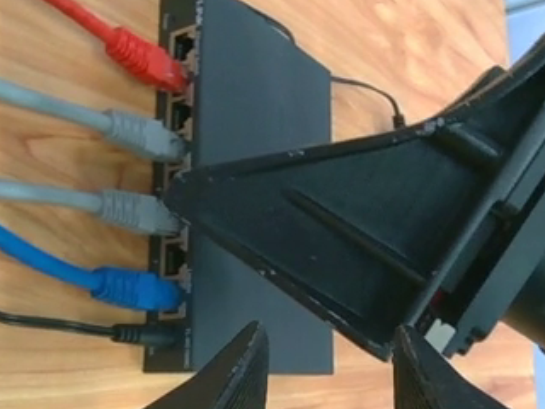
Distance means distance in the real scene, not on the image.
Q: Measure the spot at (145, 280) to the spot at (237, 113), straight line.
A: 3.3 inches
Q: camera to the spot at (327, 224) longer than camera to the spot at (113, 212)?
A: no
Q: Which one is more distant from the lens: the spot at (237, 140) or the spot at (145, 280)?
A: the spot at (237, 140)
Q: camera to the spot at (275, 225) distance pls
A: 7.4 inches
